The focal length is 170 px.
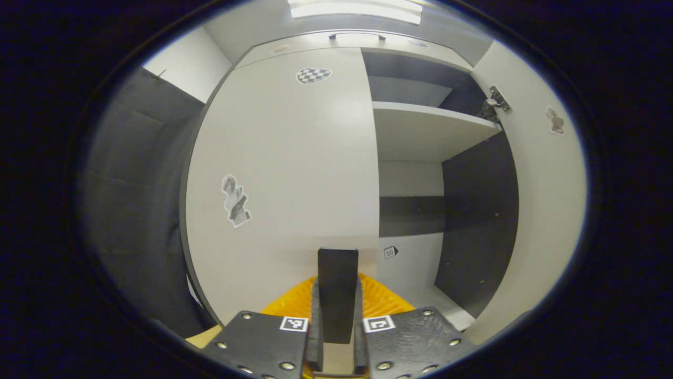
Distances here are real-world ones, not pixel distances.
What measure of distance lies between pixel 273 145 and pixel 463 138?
34.5 centimetres

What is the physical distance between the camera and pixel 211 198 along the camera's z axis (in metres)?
0.17

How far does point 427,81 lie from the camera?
0.869ft

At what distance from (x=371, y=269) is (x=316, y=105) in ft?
0.75

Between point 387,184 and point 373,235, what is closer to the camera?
point 373,235

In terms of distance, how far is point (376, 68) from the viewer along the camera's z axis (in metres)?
0.25

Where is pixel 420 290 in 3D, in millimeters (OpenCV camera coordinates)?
(271, 357, 394)

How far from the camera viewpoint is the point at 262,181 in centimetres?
17.6

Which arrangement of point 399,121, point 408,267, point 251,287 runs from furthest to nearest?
point 408,267 → point 399,121 → point 251,287

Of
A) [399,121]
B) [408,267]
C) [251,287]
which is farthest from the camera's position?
[408,267]

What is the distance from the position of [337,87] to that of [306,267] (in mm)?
257

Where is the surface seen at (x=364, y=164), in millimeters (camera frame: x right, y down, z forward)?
(32, -33, 178)

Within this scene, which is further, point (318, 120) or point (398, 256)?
point (398, 256)

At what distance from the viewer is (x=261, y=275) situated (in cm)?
16.9

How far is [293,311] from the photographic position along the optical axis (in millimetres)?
77

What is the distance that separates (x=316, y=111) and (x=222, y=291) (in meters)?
0.32

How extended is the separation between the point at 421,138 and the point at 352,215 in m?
0.24

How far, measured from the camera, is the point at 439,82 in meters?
0.25

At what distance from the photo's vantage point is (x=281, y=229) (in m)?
0.17

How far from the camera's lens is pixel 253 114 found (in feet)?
0.60

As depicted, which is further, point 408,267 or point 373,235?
point 408,267

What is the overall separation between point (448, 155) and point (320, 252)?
15.97 inches

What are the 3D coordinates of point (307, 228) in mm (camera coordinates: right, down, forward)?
(-29, 45, 173)
